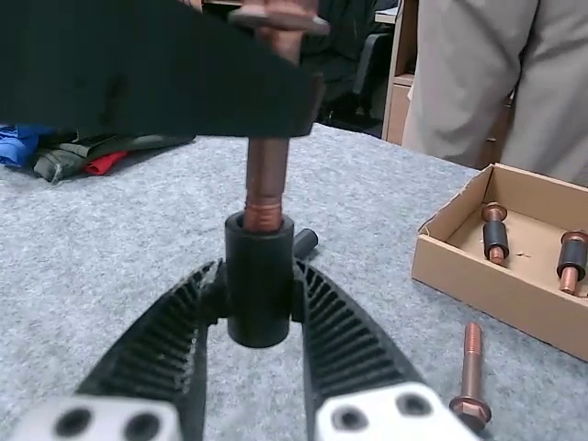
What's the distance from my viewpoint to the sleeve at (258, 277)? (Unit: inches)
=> 4.5 inches.
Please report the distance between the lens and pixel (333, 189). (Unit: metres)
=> 0.433 metres.
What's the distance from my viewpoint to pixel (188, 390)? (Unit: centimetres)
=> 8.3 centimetres.
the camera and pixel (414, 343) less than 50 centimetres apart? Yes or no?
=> Yes.
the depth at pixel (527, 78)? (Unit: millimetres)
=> 657 millimetres.
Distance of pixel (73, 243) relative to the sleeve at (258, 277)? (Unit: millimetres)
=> 316 millimetres.
